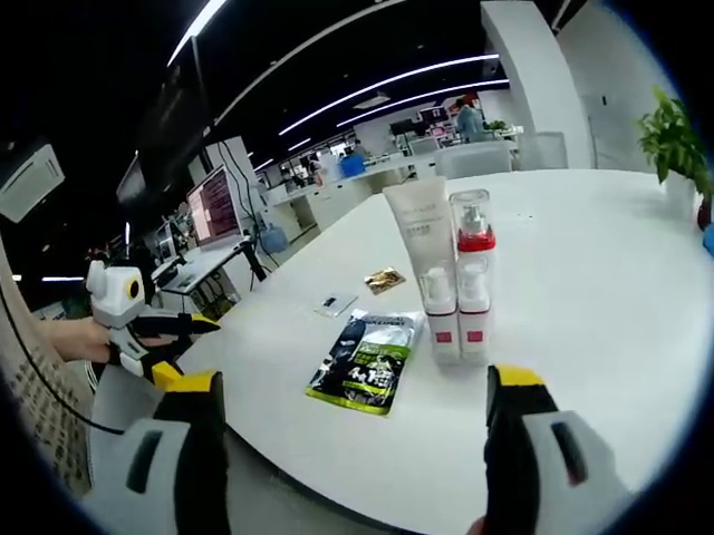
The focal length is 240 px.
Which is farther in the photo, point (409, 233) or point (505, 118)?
point (505, 118)

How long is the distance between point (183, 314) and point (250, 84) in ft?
11.98

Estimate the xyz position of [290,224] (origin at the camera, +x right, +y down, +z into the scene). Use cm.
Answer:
(-107.4, -71.5, 382.0)

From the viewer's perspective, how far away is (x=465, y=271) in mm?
172

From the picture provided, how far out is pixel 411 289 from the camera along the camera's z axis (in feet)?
1.26

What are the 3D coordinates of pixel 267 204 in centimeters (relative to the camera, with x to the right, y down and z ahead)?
(-146.5, -105.2, 366.6)

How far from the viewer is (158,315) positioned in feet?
0.78

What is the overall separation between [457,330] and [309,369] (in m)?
0.20

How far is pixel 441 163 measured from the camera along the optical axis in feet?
3.77

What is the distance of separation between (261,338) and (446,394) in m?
0.34

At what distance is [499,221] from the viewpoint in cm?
47.3

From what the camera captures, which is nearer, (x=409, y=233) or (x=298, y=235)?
(x=409, y=233)

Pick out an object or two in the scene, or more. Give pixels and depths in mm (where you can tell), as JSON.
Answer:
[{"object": "small clear packet", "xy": [333, 305]}, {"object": "tall white tube", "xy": [409, 247], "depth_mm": 228}, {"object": "small gold packet", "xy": [385, 281], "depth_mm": 431}, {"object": "potted plant", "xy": [667, 134]}, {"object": "red collar", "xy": [476, 241], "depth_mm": 188}, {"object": "white round table", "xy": [580, 280]}]

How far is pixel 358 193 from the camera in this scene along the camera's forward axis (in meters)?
2.72

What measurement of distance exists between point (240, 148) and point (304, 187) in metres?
1.96

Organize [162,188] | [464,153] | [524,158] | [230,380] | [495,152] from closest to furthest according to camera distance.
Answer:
[230,380], [162,188], [495,152], [464,153], [524,158]

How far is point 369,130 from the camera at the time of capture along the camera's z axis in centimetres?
511.4

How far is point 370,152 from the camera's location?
17.471 ft
